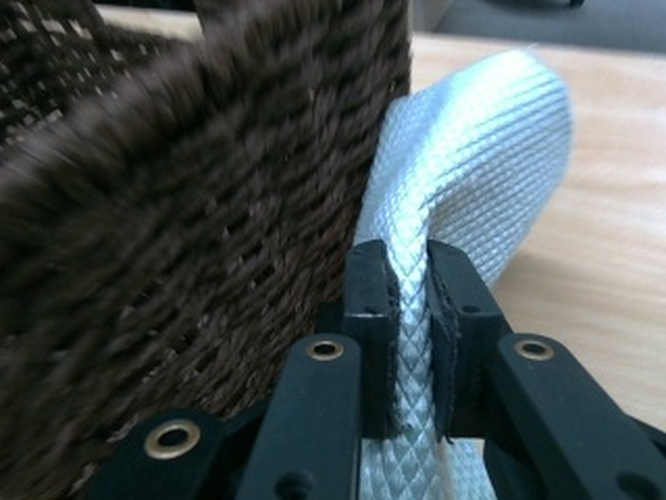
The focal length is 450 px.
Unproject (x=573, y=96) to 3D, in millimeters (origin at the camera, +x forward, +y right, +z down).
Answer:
(256, 142, -90)

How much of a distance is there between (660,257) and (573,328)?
0.054 meters

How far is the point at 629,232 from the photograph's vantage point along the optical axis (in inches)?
7.41

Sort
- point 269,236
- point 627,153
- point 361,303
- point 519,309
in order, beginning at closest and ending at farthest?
point 361,303
point 269,236
point 519,309
point 627,153

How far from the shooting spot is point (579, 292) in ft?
0.571

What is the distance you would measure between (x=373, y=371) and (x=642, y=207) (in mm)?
184

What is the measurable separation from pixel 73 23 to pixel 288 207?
0.218 metres

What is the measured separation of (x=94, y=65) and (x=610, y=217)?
0.287 meters

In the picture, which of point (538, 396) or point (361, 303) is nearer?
point (538, 396)

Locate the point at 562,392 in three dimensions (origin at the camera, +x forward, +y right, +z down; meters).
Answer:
(0.057, 0.030, 0.019)

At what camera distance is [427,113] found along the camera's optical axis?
119mm

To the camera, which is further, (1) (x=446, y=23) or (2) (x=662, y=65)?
(1) (x=446, y=23)

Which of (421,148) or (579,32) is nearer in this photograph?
(421,148)

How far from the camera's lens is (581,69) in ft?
0.895

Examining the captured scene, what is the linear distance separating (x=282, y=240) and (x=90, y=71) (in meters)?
0.211

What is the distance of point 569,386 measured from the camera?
58mm

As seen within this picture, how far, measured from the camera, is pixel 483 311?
0.239 feet

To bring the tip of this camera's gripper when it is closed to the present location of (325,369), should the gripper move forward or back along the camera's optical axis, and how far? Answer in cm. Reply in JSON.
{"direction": "back", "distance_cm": 4.6}

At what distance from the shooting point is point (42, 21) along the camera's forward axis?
27.1cm

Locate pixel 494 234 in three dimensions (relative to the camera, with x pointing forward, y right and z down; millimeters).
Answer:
(129, 47, -5)

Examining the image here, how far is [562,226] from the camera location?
19.7 centimetres

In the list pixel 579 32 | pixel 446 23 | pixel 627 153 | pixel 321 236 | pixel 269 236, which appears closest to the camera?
pixel 269 236

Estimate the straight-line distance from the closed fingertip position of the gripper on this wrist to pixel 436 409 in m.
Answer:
0.037

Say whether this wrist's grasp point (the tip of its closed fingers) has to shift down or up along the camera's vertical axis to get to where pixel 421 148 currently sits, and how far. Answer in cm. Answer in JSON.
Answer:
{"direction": "up", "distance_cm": 3.0}

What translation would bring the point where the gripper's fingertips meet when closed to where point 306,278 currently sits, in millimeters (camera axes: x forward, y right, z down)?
(43, -25, 3)

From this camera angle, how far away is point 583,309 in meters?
0.169

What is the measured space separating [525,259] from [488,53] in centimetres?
18.3
